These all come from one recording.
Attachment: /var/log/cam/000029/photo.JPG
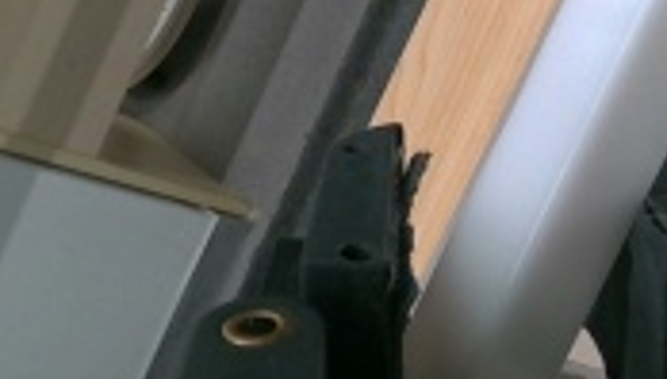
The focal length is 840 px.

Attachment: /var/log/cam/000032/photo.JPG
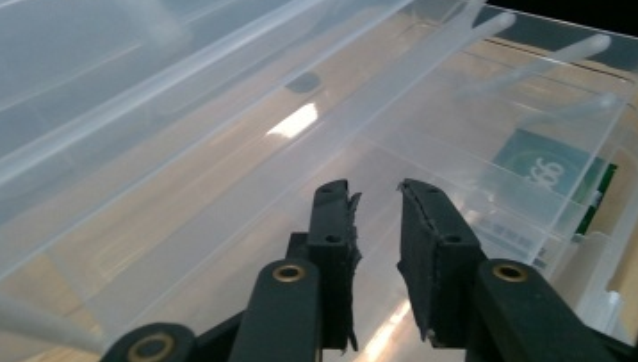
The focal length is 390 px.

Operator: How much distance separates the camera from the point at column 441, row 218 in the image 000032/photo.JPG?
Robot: ~0.08 m
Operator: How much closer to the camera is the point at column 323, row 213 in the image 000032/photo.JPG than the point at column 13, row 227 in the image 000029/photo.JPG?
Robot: 1.26 m
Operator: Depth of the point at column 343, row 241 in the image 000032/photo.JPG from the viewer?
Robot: ~0.08 m
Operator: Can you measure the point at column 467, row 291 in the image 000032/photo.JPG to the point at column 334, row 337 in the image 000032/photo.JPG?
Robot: ~0.03 m
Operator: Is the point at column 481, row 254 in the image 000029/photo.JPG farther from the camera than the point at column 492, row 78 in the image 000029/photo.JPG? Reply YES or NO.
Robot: NO
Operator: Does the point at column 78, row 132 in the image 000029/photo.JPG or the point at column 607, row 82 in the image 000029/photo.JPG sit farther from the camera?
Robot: the point at column 78, row 132 in the image 000029/photo.JPG
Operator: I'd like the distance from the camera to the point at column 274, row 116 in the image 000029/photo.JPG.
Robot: ~1.62 m
